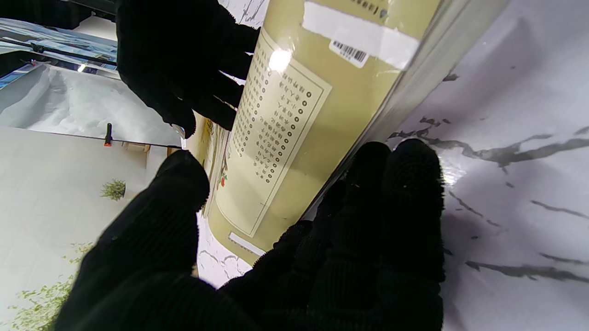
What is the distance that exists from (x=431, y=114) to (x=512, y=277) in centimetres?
6.4

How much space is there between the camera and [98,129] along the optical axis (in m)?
1.74

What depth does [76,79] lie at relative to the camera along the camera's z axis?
2.19m

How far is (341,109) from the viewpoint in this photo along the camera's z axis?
101 millimetres

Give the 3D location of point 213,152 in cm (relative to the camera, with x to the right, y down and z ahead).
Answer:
(-10.8, -3.3, 38.2)

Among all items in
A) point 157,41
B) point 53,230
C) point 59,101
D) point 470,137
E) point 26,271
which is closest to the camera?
point 470,137

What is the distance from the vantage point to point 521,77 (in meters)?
0.08

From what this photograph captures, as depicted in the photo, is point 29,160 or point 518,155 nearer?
point 518,155

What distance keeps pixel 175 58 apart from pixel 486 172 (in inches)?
8.71

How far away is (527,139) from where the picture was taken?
77 millimetres

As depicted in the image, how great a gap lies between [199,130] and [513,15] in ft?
1.30

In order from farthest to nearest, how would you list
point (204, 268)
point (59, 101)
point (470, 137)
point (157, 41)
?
point (59, 101), point (204, 268), point (157, 41), point (470, 137)

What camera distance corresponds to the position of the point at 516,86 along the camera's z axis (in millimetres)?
80

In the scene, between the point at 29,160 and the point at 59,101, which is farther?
the point at 59,101

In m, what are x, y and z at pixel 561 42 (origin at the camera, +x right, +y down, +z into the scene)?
(0.081, -0.038, 0.071)

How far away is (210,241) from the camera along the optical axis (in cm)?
39.6

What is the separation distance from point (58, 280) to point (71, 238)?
11.8 centimetres

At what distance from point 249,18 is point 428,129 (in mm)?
294

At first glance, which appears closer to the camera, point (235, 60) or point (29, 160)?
point (235, 60)

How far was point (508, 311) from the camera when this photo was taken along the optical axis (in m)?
0.08

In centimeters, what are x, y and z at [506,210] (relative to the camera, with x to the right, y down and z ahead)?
(7.2, 1.2, 8.0)

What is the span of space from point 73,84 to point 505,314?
113.65 inches

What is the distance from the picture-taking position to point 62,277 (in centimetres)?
53.9
